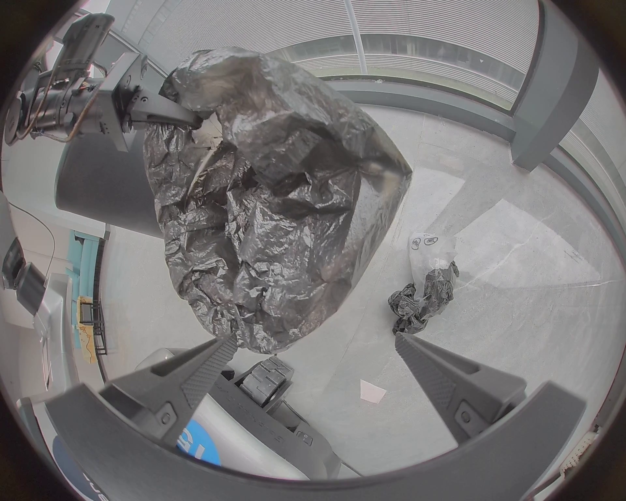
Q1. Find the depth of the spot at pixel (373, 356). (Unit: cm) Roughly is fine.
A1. 29 cm.

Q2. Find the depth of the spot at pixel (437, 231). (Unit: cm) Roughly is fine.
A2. 28 cm.

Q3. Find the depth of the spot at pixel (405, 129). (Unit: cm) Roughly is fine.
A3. 34 cm.

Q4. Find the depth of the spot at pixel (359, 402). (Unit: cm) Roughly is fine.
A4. 28 cm.

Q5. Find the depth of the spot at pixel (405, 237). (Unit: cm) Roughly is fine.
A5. 31 cm.

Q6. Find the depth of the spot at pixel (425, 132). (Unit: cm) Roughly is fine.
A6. 32 cm.

